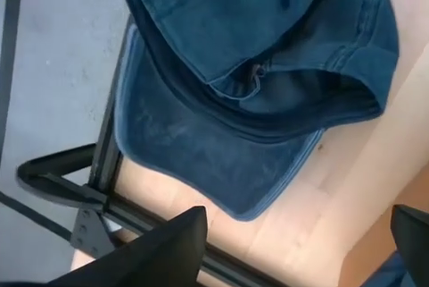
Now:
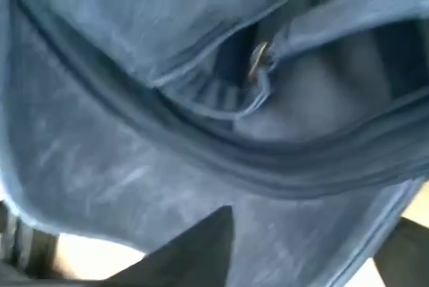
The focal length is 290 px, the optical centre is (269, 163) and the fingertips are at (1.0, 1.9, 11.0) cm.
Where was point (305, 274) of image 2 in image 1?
[276, 177]
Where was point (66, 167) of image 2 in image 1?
[147, 124]
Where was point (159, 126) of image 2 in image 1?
[199, 103]
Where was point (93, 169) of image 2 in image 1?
[159, 125]
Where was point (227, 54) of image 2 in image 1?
[240, 69]
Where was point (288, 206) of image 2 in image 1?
[268, 147]
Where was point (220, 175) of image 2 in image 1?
[230, 131]
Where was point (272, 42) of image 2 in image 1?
[263, 64]
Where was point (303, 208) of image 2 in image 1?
[275, 147]
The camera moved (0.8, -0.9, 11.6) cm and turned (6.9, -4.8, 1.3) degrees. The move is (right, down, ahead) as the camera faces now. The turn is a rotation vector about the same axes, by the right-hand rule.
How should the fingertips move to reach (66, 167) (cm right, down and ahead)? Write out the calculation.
Same point in image 1: (147, 124)
Lens distortion: small
With the camera's turn undone = (147, 124) rotated by (-6.9, 4.8, -1.3) degrees = (175, 162)
Shift in x = 175 − 66 = 109 px
Pixels from centre = 175 − 269 = -94 px
Depth = (focal length × move right − pixels from centre × move ahead) / shift = (290 × 0.8 − (-94) × 11.6) / 109 = (232 − (-1090.4)) / 109 = 1322.4 / 109 = 12.1 cm
Right of the camera = (x − centre x) × depth / focal length = (66 − 269) × 12.1 / 290 = -8.5 cm
Down from the camera = (y − centre y) × depth / focal length = (167 − 163) × 12.1 / 290 = 0.2 cm
Offset = (right, down, depth) − fingertips = (-8.5, 0.2, 12.1) − (1.0, 1.9, 11.0) = (-9.5, -1.7, 1.1) cm
Between the fingers? no
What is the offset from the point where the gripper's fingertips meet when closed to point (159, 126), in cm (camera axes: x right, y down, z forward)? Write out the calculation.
Same point in image 1: (199, 103)
Lens distortion: small
With the camera's turn undone = (199, 103) rotated by (-6.9, 4.8, -1.3) degrees = (224, 141)
Shift in x = 224 − 159 = 65 px
Pixels from centre = 224 − 269 = -45 px
Depth = (focal length × move right − pixels from centre × move ahead) / shift = (290 × 0.8 − (-45) × 11.6) / 65 = (232 − (-522)) / 65 = 754 / 65 = 11.6 cm
Right of the camera = (x − centre x) × depth / focal length = (159 − 269) × 11.6 / 290 = -4.4 cm
Down from the camera = (y − centre y) × depth / focal length = (126 − 163) × 11.6 / 290 = -1.5 cm
Offset = (right, down, depth) − fingertips = (-4.4, -1.5, 11.6) − (1.0, 1.9, 11.0) = (-5.4, -3.4, 0.6) cm
Between the fingers? no
